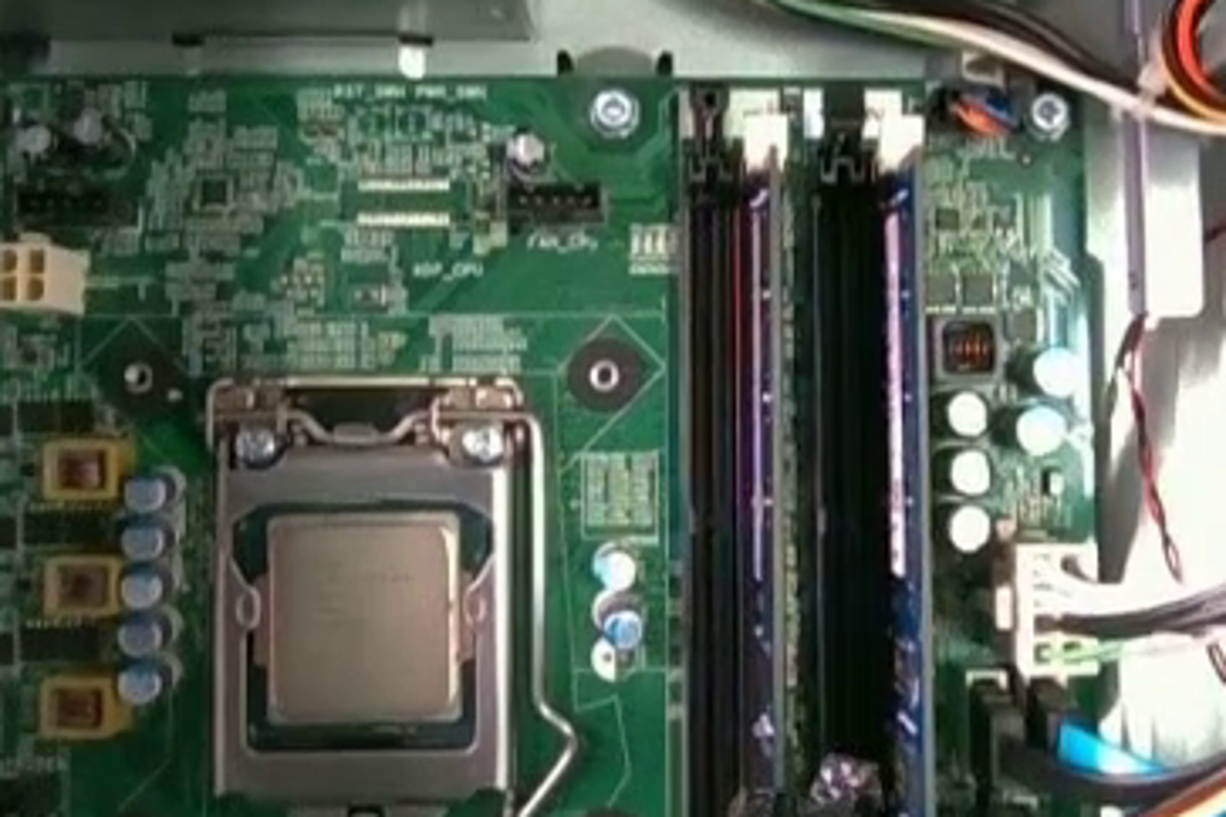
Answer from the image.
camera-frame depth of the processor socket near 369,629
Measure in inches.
Approx. 8.2 in

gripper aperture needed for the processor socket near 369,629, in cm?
Approx. 3.0 cm

